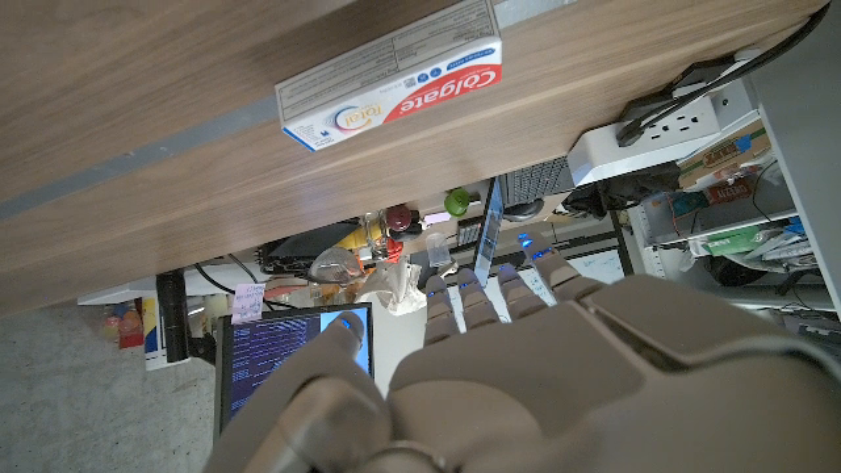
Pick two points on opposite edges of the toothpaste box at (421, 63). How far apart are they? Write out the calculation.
Physical size ~ 14.0 cm
Opposite edges: (280, 117), (498, 35)
Size in pixels = sqrt((498 - 280)**2 + (117 - 35)**2) = 233 px
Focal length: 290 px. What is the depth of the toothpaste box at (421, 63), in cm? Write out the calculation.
Distance = focal length * physical size / size in pixels = 290 * 14.0 / 233 = 17.4 cm
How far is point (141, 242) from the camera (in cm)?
38.3
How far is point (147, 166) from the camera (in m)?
0.242
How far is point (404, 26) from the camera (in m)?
0.171
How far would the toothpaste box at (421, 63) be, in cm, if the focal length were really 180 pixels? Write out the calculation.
Distance = focal length * physical size / size in pixels = 180 * 14.0 / 233 = 10.8 cm
